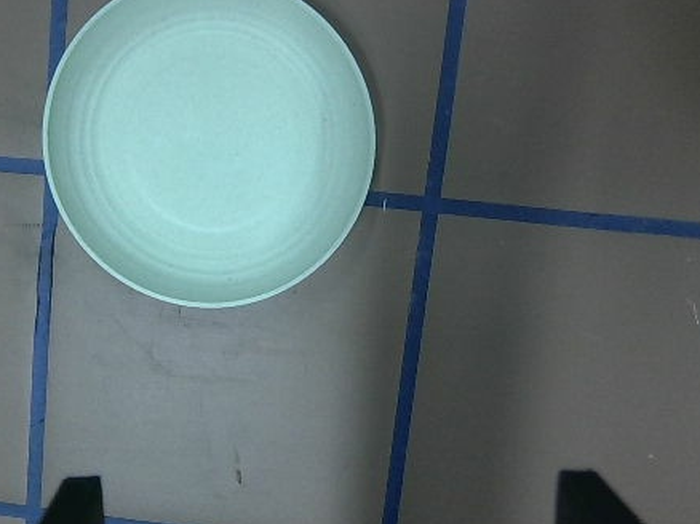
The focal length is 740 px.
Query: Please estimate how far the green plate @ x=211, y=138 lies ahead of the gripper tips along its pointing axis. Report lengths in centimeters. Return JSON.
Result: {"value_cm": 30.9}
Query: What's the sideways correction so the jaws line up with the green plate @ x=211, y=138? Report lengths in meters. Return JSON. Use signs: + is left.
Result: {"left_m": 0.048}
